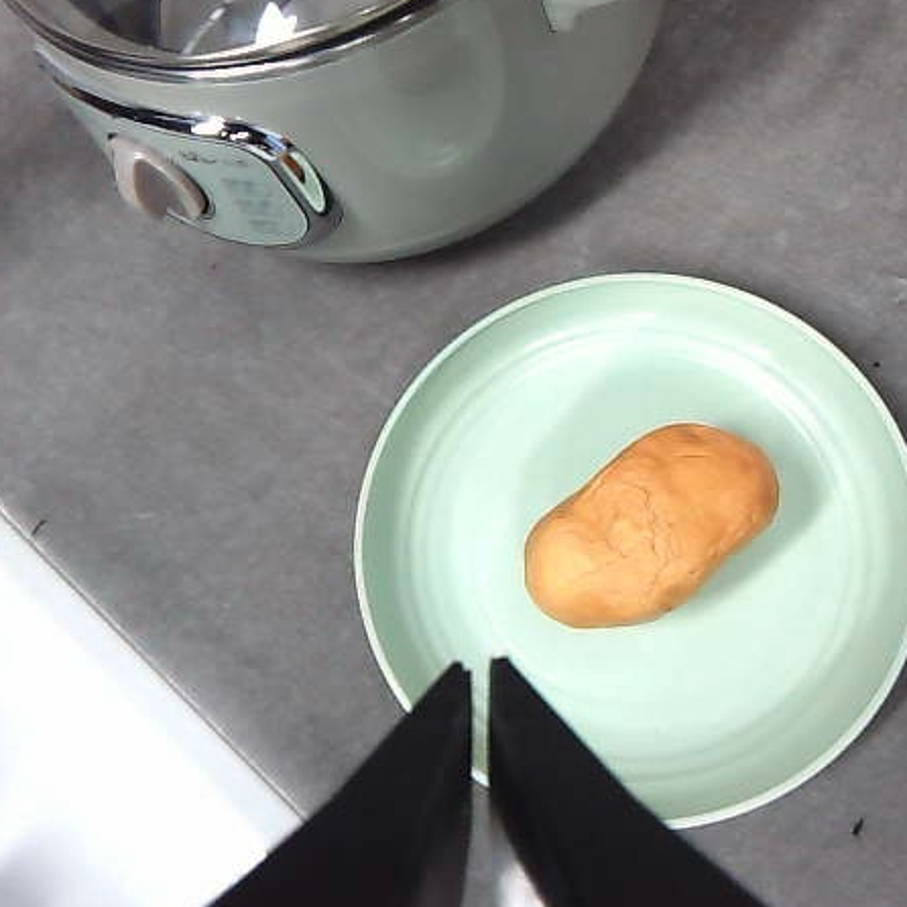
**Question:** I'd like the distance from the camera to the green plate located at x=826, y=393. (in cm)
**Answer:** Around 33.3 cm.

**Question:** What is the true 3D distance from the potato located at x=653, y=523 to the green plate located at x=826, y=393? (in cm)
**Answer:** Around 9.1 cm.

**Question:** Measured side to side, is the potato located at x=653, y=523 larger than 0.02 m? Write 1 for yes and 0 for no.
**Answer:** 1

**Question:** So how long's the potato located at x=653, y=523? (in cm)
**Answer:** Around 8.9 cm.

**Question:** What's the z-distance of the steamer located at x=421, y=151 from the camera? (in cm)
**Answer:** Around 32.0 cm.

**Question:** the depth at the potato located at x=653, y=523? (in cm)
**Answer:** Around 29.5 cm.

